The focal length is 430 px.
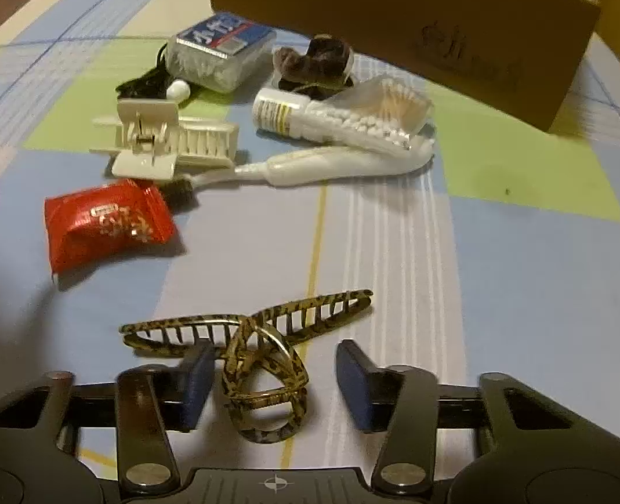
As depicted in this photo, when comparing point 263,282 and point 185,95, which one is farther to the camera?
point 185,95

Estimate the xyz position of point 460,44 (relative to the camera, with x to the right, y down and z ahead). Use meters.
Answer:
(0.119, -0.156, 0.287)

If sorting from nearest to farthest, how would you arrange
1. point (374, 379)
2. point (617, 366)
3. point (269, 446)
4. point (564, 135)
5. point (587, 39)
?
1. point (374, 379)
2. point (269, 446)
3. point (617, 366)
4. point (587, 39)
5. point (564, 135)

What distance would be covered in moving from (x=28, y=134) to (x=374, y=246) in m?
0.248

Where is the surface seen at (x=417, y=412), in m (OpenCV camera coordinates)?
(0.020, 0.029, 0.073)

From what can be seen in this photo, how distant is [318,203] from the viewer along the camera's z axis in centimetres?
22.4

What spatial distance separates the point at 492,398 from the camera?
0.247 ft

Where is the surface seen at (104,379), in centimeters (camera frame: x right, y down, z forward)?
(-8.5, 5.4, 16.0)

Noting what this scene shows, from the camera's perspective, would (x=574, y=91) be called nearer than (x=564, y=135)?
No

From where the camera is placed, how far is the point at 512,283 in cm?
20.1

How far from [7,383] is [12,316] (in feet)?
0.114

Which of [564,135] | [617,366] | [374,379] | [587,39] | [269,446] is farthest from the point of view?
[564,135]

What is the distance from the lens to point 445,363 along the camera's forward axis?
17.4 centimetres

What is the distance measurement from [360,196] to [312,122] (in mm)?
51

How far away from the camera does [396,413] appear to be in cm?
7.3

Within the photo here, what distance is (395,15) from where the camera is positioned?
0.295m

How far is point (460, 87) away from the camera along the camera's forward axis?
1.029 ft

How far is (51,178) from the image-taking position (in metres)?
0.224

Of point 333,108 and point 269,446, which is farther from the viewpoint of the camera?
point 333,108

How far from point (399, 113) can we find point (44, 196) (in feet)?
0.702

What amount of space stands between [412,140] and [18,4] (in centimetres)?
143.7

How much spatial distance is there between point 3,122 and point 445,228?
1.057 feet

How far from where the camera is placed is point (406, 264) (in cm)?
20.4
